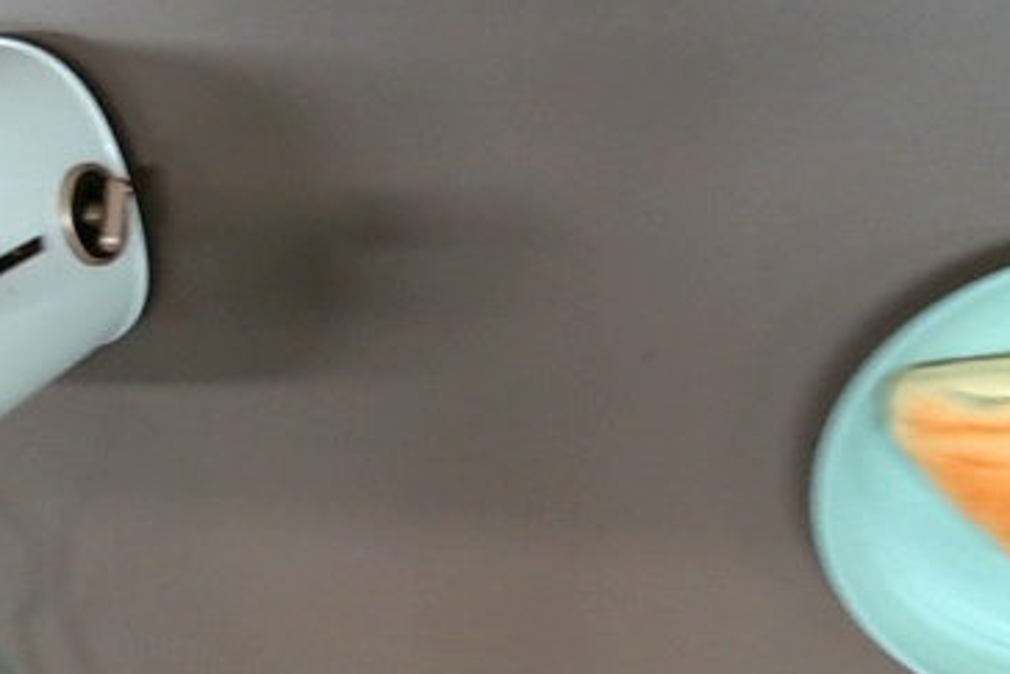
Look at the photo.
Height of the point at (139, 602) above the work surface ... 0.0 cm
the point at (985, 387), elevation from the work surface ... 2.0 cm
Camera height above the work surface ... 37.7 cm
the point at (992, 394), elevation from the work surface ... 2.3 cm
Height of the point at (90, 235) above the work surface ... 5.0 cm
